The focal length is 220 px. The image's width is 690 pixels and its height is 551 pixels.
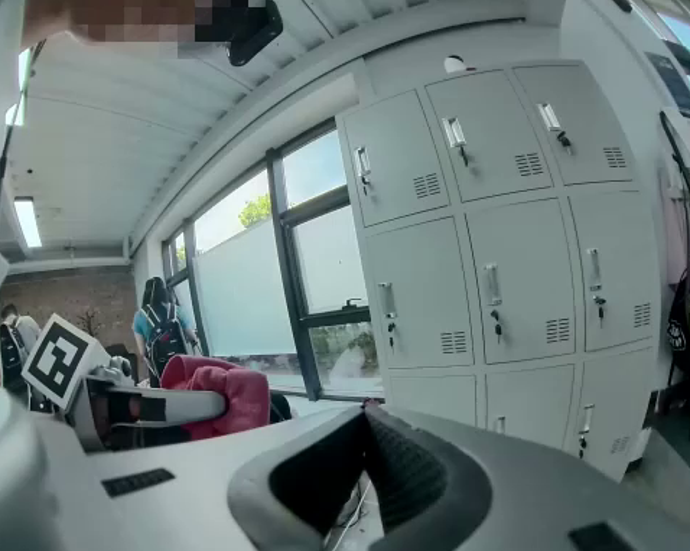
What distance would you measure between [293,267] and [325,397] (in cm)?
108.0

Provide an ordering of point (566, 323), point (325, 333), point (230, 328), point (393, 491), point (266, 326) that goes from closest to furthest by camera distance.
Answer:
point (393, 491), point (566, 323), point (325, 333), point (266, 326), point (230, 328)

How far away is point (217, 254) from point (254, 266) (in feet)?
2.228

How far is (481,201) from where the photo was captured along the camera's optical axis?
1.674 feet

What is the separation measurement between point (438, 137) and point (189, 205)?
277.5 centimetres

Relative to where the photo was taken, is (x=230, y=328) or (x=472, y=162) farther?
(x=230, y=328)

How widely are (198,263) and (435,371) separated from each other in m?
2.904

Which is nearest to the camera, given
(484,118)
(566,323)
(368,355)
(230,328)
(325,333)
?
(566,323)

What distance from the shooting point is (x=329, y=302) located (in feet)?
5.222

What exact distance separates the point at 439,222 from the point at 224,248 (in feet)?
7.411

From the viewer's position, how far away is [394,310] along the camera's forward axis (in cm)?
62.6

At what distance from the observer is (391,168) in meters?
0.628

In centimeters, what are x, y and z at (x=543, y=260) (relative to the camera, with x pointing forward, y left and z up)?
(43.3, -50.4, 5.4)

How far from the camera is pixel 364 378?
149.2cm

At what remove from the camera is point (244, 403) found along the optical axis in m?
0.175

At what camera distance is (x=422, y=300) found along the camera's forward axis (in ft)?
1.928

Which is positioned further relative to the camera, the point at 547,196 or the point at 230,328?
the point at 230,328

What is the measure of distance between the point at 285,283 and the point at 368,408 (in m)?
1.665

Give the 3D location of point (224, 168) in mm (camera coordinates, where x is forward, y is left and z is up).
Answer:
(1875, 1142, 1034)

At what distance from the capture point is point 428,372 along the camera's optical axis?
57.6 centimetres

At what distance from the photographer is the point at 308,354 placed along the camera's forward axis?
1657 mm

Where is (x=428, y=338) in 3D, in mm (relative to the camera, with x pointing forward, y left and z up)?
(578, -238, -178)
